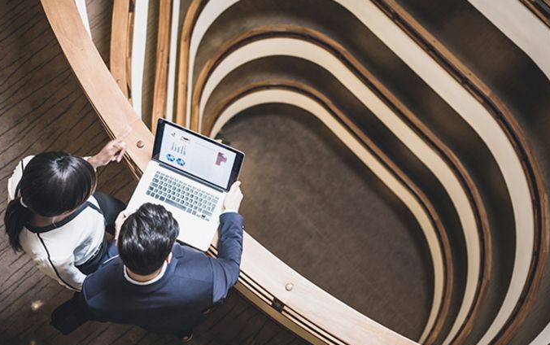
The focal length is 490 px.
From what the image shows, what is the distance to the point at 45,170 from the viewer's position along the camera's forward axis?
191 centimetres

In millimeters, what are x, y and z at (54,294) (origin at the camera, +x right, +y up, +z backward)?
(-1312, -727, -2894)

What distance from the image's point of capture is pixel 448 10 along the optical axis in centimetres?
553

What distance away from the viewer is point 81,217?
87.6 inches

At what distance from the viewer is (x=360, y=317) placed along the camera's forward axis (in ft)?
8.22

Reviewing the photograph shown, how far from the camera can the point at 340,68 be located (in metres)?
6.83

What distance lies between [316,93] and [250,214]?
2.08m

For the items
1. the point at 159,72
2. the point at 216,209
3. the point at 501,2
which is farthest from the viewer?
the point at 501,2

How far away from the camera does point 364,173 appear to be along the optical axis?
7.64 metres

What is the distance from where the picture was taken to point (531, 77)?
5.38 m

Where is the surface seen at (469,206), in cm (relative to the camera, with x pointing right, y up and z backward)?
(249, -43, -632)

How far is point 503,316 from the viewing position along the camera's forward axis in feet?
16.4

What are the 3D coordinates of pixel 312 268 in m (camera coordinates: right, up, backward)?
(0.52, -1.36, -6.90)

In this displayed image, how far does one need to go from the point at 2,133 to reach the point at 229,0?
3.53 m

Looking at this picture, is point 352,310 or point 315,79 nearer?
point 352,310

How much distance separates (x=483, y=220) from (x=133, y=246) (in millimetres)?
5239

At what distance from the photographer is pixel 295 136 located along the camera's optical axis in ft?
25.4

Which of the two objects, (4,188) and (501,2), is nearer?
(4,188)

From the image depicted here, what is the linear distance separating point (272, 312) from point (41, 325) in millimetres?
1349

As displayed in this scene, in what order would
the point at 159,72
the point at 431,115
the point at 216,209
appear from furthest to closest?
the point at 431,115 → the point at 159,72 → the point at 216,209

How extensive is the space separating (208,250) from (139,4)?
227 centimetres

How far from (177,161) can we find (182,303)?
2.91 ft

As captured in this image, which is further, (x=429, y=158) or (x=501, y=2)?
(x=429, y=158)
